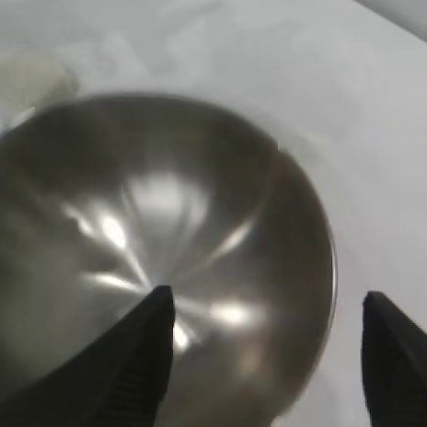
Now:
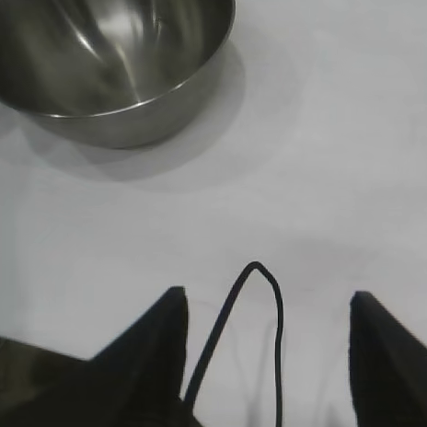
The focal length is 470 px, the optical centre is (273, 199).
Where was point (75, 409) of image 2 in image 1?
on the gripper
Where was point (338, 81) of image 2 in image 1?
out of view
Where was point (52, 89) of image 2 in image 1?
[7, 321]
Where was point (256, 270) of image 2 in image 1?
out of view
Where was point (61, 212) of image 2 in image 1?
out of view
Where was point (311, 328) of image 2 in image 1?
out of view
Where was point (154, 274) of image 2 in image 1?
out of view
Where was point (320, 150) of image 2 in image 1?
out of view
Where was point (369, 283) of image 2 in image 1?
out of view
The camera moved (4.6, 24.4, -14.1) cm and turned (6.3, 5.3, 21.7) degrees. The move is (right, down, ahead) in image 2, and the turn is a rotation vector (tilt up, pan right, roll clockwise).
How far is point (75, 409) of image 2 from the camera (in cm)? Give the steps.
Same point in image 1: it moves with the camera, so can't triangulate
Depth ≈ 6.9 cm
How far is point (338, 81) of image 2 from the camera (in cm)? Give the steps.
Same point in image 1: out of view, so can't triangulate
Depth ≈ 42.1 cm
